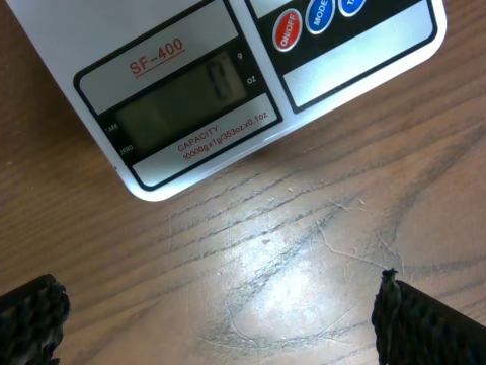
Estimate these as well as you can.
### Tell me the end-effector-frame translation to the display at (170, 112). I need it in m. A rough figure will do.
Left 0.02 m, up 0.04 m, forward 0.06 m

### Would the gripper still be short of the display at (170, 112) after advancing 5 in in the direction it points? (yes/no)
No

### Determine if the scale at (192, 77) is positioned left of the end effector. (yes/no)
Yes

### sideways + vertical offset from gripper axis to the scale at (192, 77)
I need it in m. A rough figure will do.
Left 0.01 m, up 0.05 m

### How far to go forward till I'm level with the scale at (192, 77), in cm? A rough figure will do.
Roughly 7 cm

